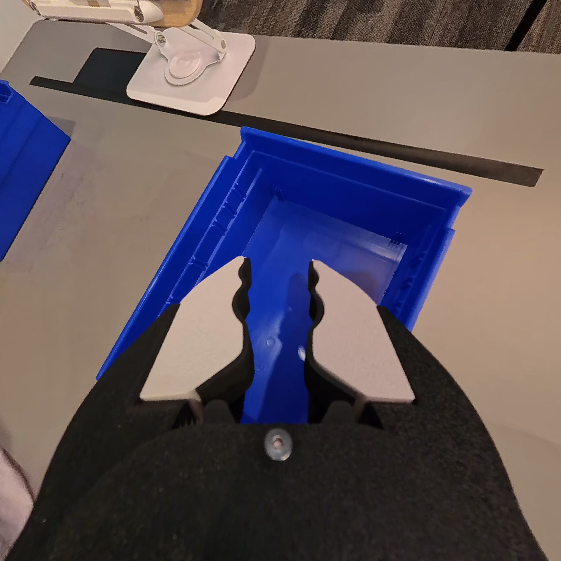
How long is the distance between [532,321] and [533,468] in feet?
0.43

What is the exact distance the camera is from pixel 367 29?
1246 millimetres

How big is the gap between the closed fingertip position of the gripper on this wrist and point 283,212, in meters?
0.19

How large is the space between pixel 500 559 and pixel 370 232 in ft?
0.92

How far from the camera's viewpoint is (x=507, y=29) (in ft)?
3.48

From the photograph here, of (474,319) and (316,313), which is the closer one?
(316,313)

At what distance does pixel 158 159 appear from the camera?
39.6cm

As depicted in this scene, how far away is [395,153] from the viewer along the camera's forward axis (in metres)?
0.30

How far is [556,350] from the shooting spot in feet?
0.73

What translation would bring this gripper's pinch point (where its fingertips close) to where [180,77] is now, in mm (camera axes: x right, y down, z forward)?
(-174, -346, 269)

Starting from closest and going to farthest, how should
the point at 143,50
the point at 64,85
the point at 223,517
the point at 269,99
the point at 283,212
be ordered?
the point at 223,517, the point at 283,212, the point at 269,99, the point at 143,50, the point at 64,85

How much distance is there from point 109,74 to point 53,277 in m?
0.42

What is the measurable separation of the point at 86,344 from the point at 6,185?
31.3 cm

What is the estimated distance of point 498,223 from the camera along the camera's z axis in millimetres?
258

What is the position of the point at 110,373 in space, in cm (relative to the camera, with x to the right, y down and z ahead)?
(-4.7, 2.6, 6.5)

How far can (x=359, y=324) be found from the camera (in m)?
0.08

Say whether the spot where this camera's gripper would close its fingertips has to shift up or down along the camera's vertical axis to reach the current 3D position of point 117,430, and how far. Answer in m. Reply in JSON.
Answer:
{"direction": "down", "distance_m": 0.044}

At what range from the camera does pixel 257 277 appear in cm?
30.6

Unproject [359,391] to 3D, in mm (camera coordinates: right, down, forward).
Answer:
(21, 30, 63)

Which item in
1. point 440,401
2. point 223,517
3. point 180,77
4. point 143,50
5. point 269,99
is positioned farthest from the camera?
point 143,50

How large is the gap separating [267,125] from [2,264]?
0.53 meters

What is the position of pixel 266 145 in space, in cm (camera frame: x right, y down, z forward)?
(-1.4, -13.6, 23.8)

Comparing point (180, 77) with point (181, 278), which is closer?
point (181, 278)

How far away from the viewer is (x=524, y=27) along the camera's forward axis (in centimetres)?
59.9

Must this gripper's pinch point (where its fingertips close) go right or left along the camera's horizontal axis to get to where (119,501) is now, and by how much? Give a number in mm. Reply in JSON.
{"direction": "left", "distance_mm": 27}

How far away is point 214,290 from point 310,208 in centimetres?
24.0
